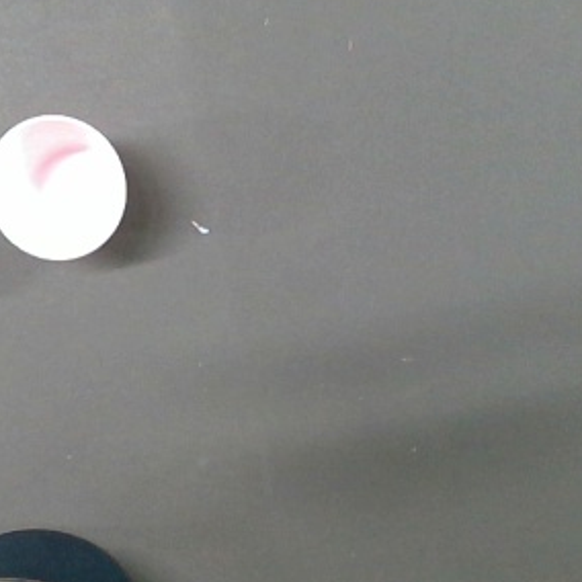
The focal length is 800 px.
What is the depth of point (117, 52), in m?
0.488
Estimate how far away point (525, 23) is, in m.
0.485
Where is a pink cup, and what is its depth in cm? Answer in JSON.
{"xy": [56, 187], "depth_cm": 50.1}
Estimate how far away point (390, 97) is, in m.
0.495
